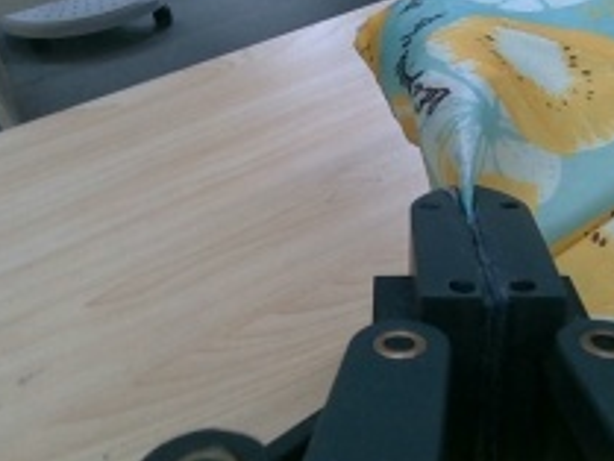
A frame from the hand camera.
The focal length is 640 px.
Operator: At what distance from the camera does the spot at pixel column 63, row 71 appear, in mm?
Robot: 1706 millimetres, roughly.
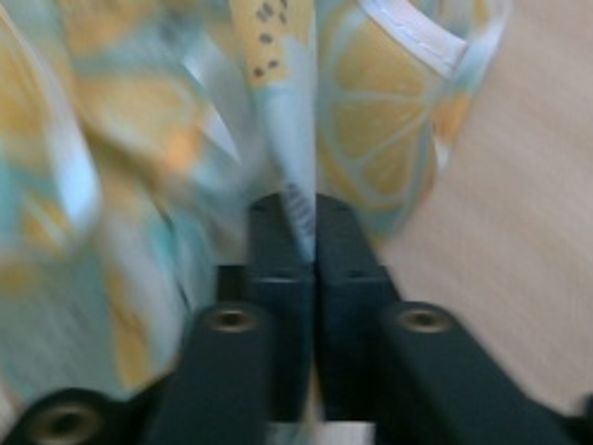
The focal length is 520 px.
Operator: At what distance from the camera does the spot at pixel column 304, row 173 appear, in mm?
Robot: 95 millimetres, roughly.
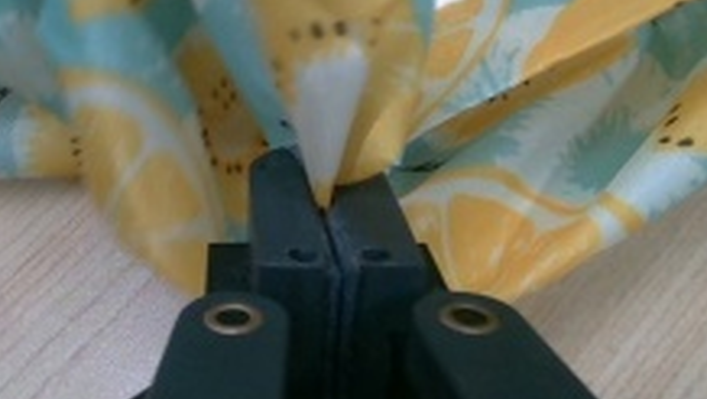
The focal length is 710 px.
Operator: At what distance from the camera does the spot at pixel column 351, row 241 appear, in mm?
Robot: 84 millimetres, roughly.
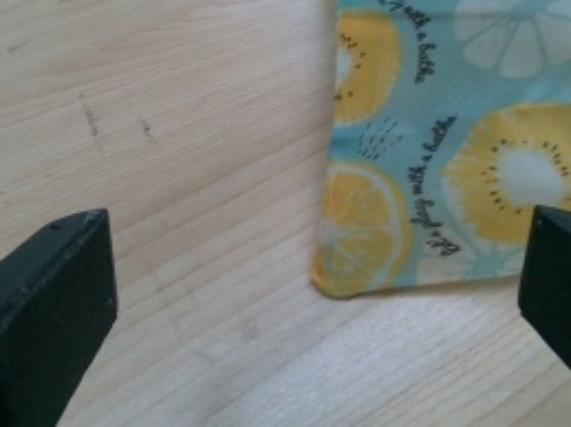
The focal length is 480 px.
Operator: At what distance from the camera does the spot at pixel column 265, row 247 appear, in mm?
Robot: 172 millimetres, roughly.
